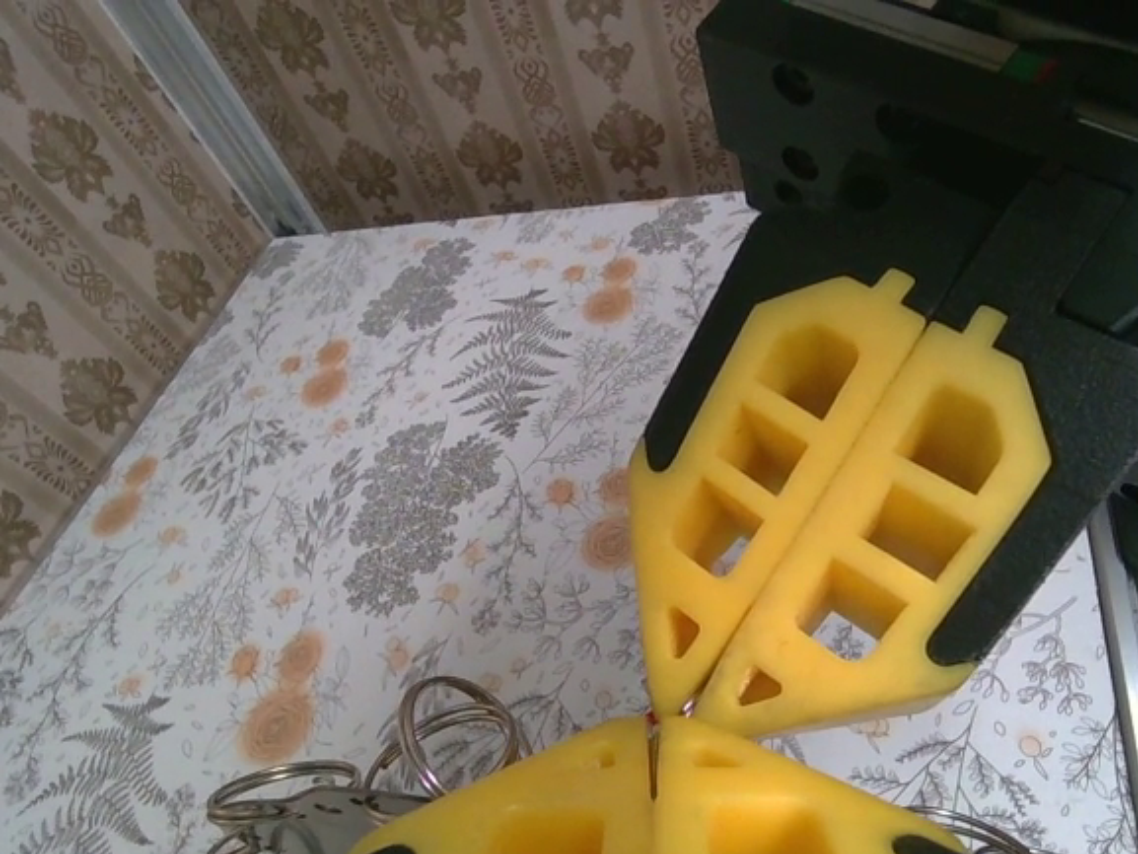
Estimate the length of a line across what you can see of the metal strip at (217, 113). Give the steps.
Physical size ≈ 5.4 cm
Edge pixels: (194, 130), (239, 98)
Apparent size = √((239 - 194)² + (130 - 98)²) = 55 px
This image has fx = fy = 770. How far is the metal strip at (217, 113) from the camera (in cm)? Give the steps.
Depth = focal length · physical size / apparent size = 770 · 5.4 / 55 = 75.6 cm
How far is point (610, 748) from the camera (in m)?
0.082
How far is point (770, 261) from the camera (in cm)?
9.9
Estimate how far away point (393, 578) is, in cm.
48.3
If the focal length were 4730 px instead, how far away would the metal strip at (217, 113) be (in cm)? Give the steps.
Depth = focal length · physical size / apparent size = 4730 · 5.4 / 55 = 464.4 cm
